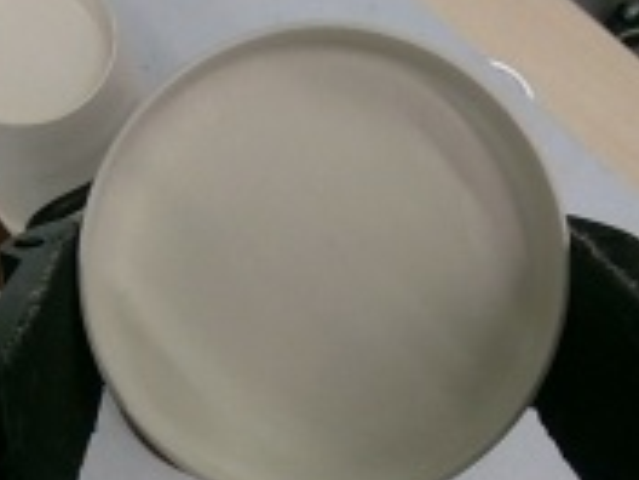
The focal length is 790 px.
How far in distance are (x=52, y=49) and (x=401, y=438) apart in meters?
0.18

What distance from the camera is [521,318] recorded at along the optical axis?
98 millimetres

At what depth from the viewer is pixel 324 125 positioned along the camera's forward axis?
0.10 m

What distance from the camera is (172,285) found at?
0.10m

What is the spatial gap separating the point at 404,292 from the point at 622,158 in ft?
1.24

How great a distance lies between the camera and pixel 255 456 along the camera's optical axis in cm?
9.4

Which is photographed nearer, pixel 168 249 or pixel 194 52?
pixel 168 249

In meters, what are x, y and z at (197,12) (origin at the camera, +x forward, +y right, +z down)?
(0.402, -0.062, -0.113)

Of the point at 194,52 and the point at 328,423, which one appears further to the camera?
the point at 194,52

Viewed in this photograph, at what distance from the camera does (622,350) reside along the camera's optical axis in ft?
0.29

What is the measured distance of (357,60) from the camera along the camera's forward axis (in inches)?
3.92

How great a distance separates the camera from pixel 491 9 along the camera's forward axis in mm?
450

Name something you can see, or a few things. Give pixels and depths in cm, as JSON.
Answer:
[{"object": "gripped cup", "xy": [324, 267], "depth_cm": 9.8}]

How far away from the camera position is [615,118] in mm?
448

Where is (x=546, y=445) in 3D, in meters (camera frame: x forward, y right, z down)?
(0.374, 0.106, 0.097)

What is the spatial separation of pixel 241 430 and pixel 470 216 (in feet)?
0.13

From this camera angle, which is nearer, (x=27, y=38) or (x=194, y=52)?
(x=27, y=38)

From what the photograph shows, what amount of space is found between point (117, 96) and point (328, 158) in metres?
0.16
